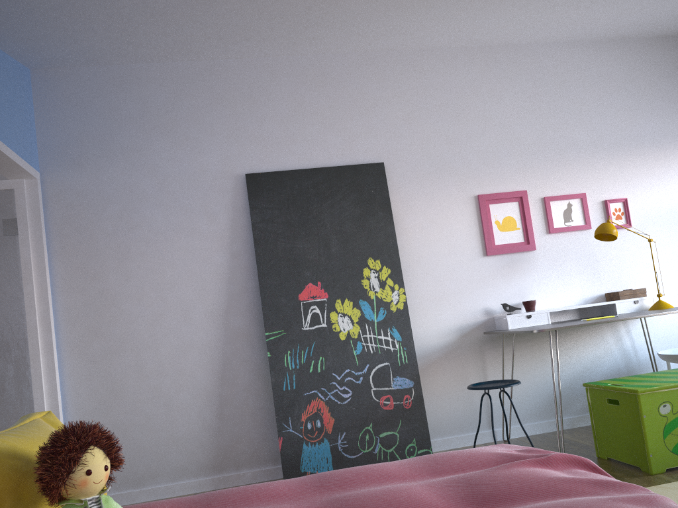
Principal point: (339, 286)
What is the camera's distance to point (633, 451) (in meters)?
2.98

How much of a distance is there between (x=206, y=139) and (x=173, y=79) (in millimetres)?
466

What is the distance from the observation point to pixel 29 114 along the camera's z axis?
3.67 metres

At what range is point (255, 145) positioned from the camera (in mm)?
3973

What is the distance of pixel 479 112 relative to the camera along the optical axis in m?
4.25

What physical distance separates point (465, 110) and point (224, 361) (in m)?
2.46

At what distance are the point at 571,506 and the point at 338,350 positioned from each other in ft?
8.51

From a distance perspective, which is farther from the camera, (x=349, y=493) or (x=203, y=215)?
(x=203, y=215)

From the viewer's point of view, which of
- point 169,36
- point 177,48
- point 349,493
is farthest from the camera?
point 177,48

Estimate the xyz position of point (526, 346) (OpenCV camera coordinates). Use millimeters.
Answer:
(1325, 429, 4139)

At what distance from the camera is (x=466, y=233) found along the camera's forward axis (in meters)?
4.15

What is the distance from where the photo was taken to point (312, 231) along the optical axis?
154 inches

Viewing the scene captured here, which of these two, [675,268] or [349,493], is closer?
[349,493]

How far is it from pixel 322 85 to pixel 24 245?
2202 mm

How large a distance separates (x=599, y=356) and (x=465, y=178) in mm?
1603

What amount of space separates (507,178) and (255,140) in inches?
71.6

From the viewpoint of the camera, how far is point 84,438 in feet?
4.14

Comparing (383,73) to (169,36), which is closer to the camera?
(169,36)

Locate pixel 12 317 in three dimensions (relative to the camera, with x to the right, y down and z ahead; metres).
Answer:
(-1.96, 0.19, 3.52)

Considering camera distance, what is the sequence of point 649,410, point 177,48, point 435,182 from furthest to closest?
point 435,182 → point 177,48 → point 649,410

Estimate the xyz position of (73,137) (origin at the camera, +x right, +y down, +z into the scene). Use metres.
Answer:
(-1.71, -0.96, 3.79)

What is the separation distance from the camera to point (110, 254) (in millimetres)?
3760

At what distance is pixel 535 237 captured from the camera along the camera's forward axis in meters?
4.23
